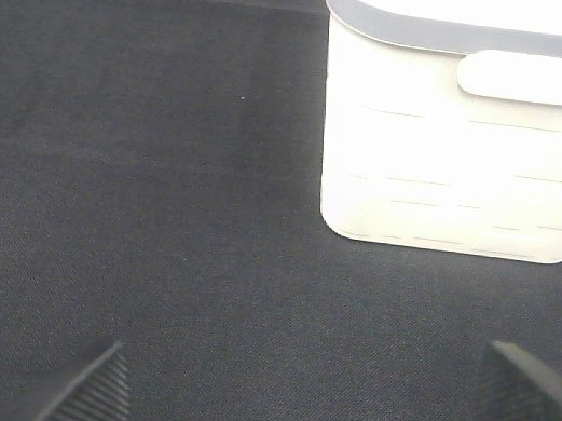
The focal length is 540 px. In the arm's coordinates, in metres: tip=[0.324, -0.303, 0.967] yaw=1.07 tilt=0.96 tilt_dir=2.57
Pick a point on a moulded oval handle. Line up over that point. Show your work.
Moulded oval handle: pixel (544, 79)
Where the gripper would land: below the image
Offset right in the image ≈ 0.140 m
Offset up in the image ≈ 0.192 m
Image right, in the arm's axes = (cos(yaw), sin(yaw)) = (cos(1.07), sin(1.07)) = (0.480, 0.877)
Image up, in the arm's axes = (-sin(yaw), cos(yaw)) = (-0.877, 0.480)
Move = offset right × image right + offset up × image up = 0.140 × (0.480, 0.877) + 0.192 × (-0.877, 0.480) = (-0.101, 0.215) m
New position = tip + move = (0.324, -0.303) + (-0.101, 0.215) = (0.223, -0.088) m
Distance to move = √((-0.101)² + 0.215²) = 0.238 m
Lined up to begin with (within 0.02 m)? 0.238 ≥ 0.02, so no
